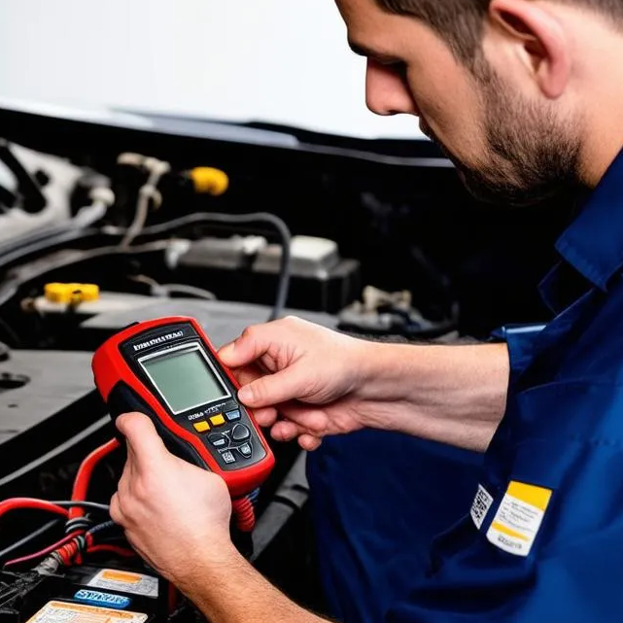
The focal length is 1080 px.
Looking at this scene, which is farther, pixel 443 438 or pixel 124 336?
pixel 443 438

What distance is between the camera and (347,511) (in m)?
1.14

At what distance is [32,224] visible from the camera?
173 cm

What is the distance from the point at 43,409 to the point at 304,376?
0.95 ft

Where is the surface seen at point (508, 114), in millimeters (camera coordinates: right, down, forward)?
(151, -151, 831)

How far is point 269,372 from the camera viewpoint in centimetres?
114

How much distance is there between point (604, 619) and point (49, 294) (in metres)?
1.00

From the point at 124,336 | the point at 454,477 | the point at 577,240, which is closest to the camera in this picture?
the point at 577,240

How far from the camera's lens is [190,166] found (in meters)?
2.04

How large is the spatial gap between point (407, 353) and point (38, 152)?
3.88ft

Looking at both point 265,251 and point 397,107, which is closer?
point 397,107

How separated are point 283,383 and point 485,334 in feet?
2.75

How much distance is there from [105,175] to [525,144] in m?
1.31

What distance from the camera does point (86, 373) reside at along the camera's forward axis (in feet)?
4.19

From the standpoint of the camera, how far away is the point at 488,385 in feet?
4.02

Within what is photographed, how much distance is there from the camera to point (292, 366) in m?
1.09

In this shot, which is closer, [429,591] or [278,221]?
[429,591]

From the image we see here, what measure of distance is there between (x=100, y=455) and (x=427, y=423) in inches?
14.6

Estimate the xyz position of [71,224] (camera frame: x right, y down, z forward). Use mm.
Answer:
(-383, -139, 1765)

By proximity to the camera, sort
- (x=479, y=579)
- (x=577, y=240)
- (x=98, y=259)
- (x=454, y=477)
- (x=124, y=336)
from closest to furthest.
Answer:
(x=479, y=579)
(x=577, y=240)
(x=124, y=336)
(x=454, y=477)
(x=98, y=259)

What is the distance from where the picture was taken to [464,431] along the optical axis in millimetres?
1212

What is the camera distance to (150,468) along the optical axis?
2.85ft

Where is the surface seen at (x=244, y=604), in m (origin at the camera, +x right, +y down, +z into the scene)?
(-0.05, 0.23, 0.84)
